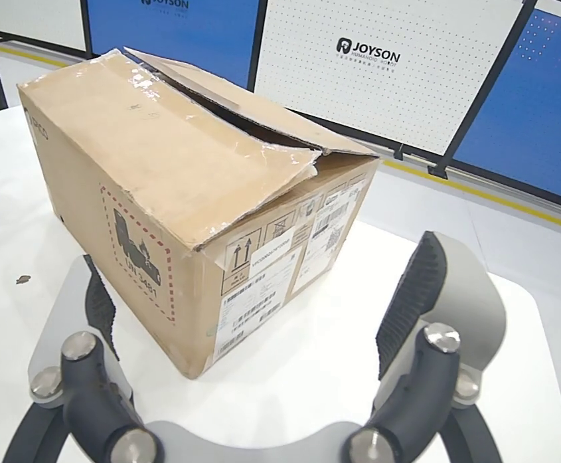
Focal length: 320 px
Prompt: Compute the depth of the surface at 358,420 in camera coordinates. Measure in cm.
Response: 29.5cm

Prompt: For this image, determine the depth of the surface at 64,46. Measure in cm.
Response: 256.6cm

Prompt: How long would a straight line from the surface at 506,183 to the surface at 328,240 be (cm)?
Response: 243.8cm

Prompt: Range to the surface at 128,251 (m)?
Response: 0.261m

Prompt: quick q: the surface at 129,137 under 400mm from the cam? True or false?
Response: true

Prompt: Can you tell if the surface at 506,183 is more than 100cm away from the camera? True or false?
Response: true

